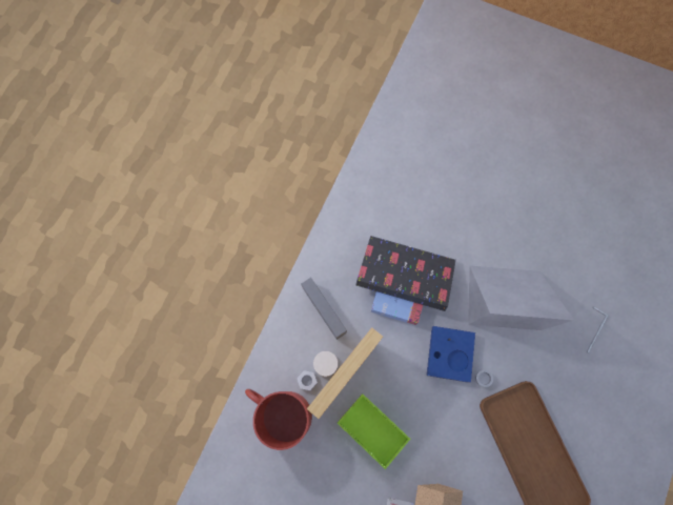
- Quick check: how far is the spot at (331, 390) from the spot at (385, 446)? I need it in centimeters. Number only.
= 20
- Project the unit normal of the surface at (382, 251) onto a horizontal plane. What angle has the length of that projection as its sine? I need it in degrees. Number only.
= 21
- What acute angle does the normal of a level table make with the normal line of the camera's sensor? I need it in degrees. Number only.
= 15
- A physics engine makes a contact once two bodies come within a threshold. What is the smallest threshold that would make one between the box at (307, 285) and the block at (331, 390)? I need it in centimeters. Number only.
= 3
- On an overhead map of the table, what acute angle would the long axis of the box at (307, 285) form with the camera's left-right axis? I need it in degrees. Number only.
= 56
